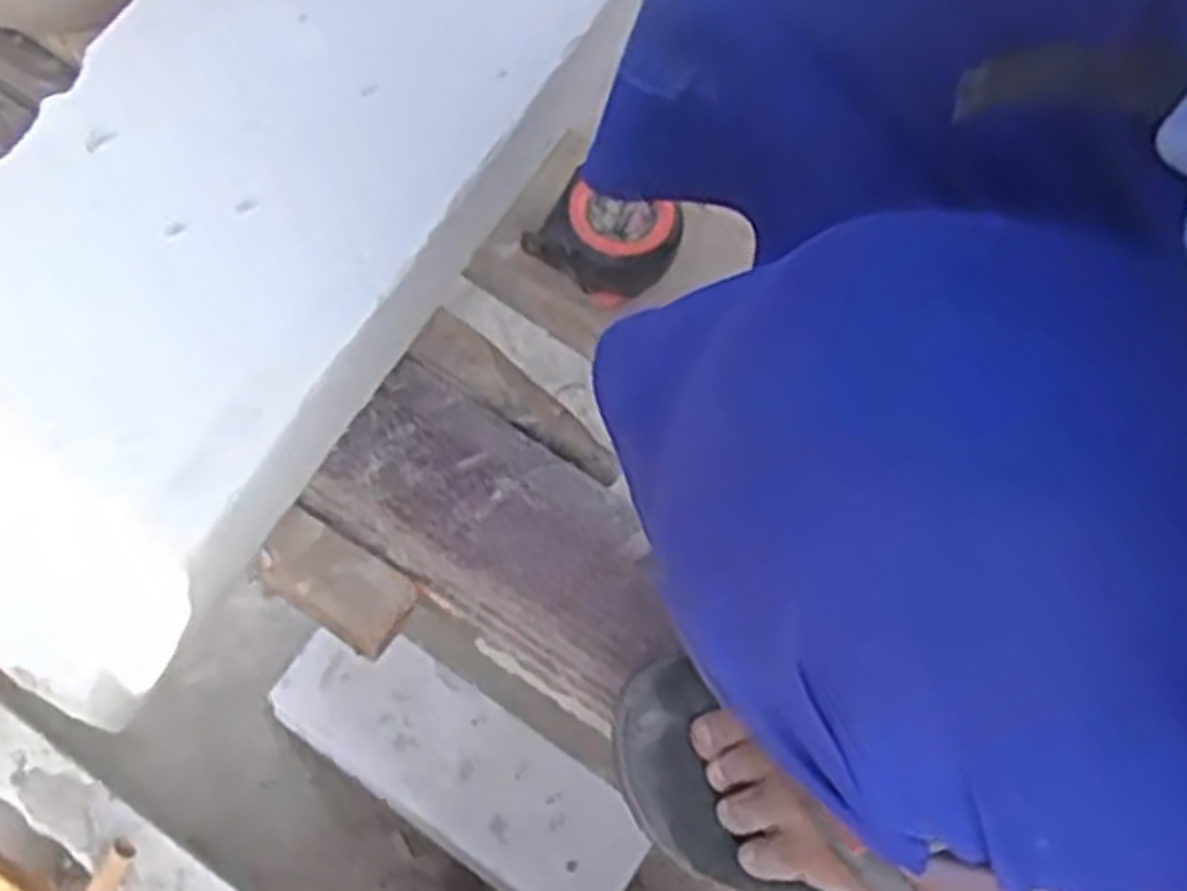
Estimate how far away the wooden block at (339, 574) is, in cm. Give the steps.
Edge pixels: (269, 539), (403, 629)
True size ≈ 8.2 cm
Size in the image = √((403 − 269)² + (629 − 539)²) = 161 px
Focal length ≈ 1180 px
Depth = focal length × true size / size in the image = 1180 × 8.2 / 161 = 60.1 cm
